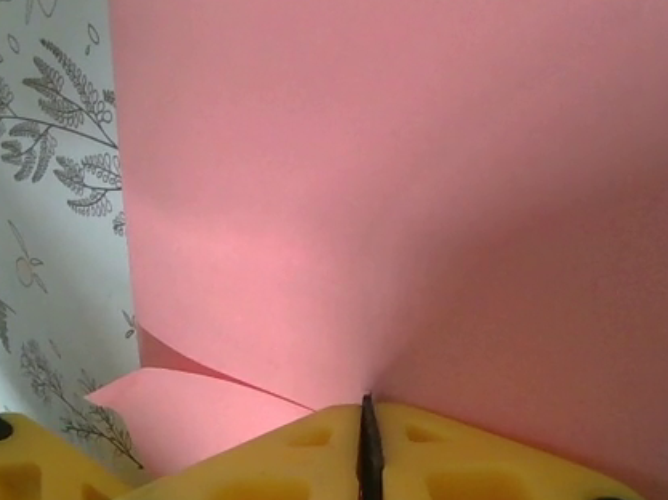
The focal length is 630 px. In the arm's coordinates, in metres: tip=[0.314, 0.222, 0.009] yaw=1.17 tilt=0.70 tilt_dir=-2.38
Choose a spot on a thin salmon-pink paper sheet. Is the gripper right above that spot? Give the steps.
Thin salmon-pink paper sheet: at (454, 61)
Spot straight below the gripper: (374, 430)
Gap right in the picture: about 0.014 m
Gap up in the picture: about 0.054 m
Picture right, in the arm's axes = (cos(yaw), sin(yaw)) = (cos(1.17), sin(1.17)) = (0.390, 0.921)
Picture up, in the arm's axes = (-sin(yaw), cos(yaw)) = (-0.921, 0.390)
Move = gap right * picture right + gap up * picture up = 0.014 * (0.390, 0.921) + 0.054 * (-0.921, 0.390) = (-0.044, 0.034) m
Goal = tip + move = (0.314, 0.222) + (-0.044, 0.034) = (0.270, 0.256) m
Length of the move = sqrt((-0.044)^2 + 0.034^2) = 0.056 m
Lined up (within 0.02 m)? 0.056 >= 0.02, so no
